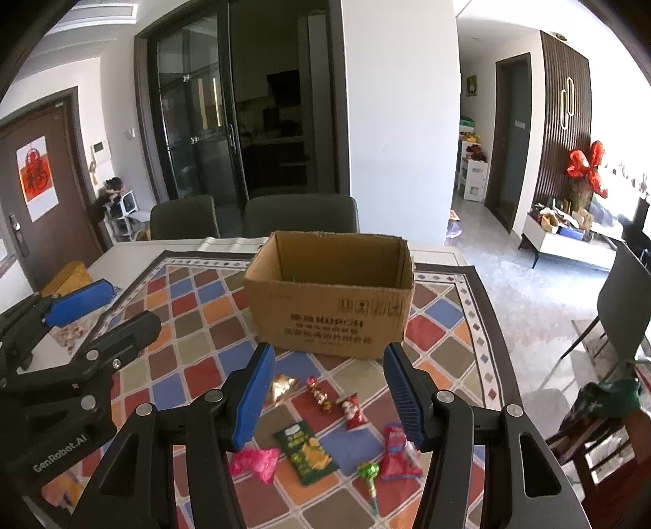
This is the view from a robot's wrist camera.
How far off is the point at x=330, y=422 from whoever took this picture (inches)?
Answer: around 12 in
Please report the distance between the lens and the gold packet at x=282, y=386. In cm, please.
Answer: around 33 cm
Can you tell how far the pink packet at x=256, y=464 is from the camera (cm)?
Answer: around 23 cm
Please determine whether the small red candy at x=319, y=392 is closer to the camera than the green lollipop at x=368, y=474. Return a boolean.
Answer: false
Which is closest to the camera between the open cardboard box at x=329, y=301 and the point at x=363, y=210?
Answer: the open cardboard box at x=329, y=301
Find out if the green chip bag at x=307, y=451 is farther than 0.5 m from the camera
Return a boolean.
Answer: false
